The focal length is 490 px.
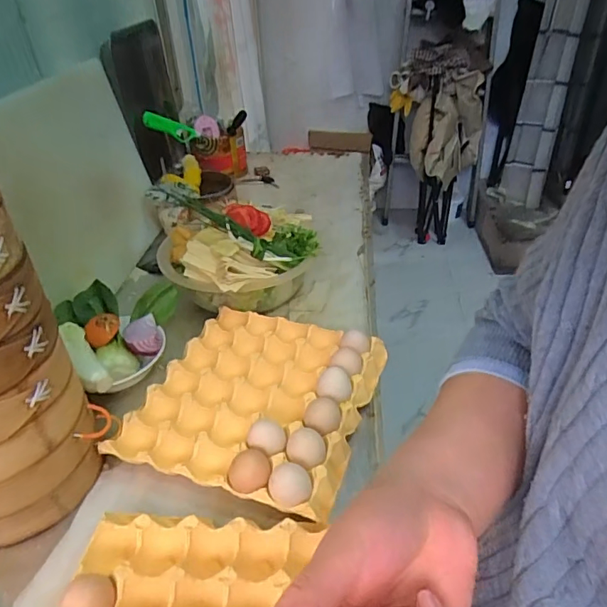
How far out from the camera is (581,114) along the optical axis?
181.8cm

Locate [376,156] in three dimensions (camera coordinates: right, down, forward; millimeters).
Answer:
(322, -645, 2169)

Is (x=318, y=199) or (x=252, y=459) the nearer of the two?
(x=252, y=459)

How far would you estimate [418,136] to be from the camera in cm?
215.4

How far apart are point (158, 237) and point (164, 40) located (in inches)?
21.81

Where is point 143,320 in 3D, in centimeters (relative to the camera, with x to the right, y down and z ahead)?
(-22.6, 2.5, 71.7)

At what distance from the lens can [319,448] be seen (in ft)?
1.786

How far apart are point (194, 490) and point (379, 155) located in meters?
1.899

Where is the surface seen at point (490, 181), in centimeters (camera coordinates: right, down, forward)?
(89.0, -58.0, 231.8)

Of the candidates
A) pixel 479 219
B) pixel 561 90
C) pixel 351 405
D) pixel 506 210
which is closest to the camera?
pixel 351 405

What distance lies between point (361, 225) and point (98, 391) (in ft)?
2.027

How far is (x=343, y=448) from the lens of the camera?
580mm

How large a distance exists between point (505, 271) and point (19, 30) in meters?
1.792

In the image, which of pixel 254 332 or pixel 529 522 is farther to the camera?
pixel 254 332

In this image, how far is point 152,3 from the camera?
128.1 centimetres

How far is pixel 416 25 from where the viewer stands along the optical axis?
5.955ft

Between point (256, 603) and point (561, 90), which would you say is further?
point (561, 90)

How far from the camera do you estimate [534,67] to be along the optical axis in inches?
75.68

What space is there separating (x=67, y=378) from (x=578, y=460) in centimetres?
48.0

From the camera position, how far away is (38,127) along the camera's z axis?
3.047ft

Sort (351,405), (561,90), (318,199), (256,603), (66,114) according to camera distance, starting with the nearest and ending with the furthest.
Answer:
(256,603), (351,405), (66,114), (318,199), (561,90)

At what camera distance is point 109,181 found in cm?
100.7

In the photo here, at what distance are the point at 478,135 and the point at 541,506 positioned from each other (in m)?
2.040
